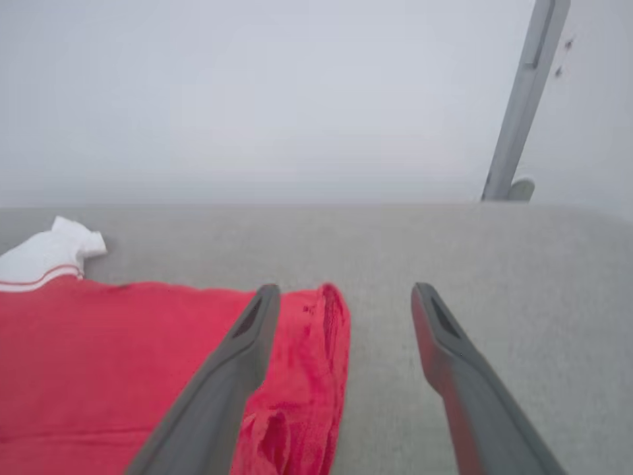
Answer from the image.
Question: Give the depth of the grey metal pole relative to the camera. Tell me briefly.
Answer: 47.7cm.

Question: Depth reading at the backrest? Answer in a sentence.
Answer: I don't see the backrest anywhere in the frame.

